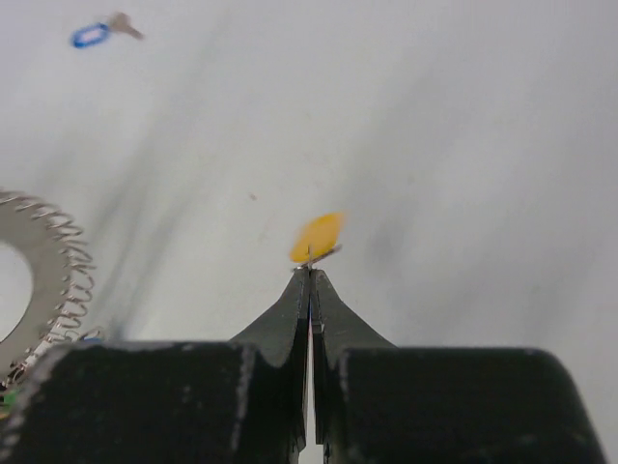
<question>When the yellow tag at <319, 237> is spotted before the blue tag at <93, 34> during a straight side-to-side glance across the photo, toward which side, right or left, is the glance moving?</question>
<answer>left</answer>
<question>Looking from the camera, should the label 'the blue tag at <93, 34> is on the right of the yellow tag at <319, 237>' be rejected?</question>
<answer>yes</answer>
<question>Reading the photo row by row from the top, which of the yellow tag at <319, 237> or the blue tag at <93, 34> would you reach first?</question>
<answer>the blue tag</answer>
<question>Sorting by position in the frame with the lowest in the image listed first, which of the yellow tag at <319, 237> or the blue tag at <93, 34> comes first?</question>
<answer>the yellow tag</answer>
